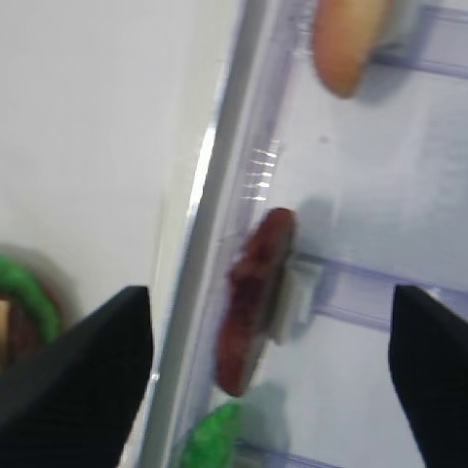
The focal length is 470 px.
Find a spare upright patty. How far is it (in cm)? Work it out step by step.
Pixel: (254, 303)
Edge pixels: (229, 395), (274, 209)
Span in pixels = sqrt((274 - 229)^2 + (395 - 209)^2) = 191 px
Real span: about 8.6 cm
Distance = focal length * real span / span in pixels = 470 * 8.6 / 191 = 21.2 cm
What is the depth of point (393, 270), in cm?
27.7
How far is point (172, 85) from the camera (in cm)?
28.8
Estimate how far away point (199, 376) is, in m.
0.310
